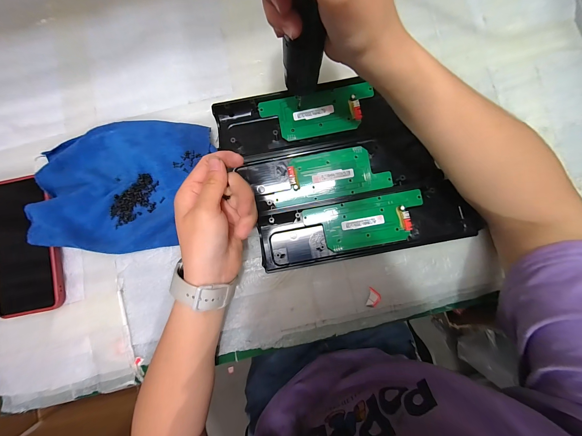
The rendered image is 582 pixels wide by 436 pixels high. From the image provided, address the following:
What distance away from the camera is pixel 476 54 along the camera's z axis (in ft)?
1.019

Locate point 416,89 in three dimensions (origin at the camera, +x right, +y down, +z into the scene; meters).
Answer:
(0.091, -0.093, 0.181)

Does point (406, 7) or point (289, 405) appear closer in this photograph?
point (406, 7)

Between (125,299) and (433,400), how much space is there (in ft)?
1.134

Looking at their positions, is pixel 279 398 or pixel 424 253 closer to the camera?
pixel 424 253

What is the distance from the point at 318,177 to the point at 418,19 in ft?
0.790

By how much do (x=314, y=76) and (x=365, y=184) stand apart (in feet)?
0.421

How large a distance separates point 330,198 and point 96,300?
308 mm

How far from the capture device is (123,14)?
1.109 ft

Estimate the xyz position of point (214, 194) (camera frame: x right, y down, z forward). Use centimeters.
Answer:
(-6.7, -2.1, 21.9)

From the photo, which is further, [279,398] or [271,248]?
[279,398]

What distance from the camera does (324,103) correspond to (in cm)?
30.4

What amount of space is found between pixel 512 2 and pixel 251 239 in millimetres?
433

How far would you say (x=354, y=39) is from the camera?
157 millimetres

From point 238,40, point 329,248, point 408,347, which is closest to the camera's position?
point 329,248

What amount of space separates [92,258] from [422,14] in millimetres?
513

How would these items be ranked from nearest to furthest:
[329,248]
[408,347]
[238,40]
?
[329,248] → [238,40] → [408,347]

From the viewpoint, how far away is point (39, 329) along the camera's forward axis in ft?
0.970

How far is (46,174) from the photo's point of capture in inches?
11.86

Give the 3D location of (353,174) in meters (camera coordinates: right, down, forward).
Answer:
(0.073, -0.052, 0.293)

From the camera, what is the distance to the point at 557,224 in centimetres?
21.4

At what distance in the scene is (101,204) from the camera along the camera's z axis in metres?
0.304

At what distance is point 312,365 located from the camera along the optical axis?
0.415 meters
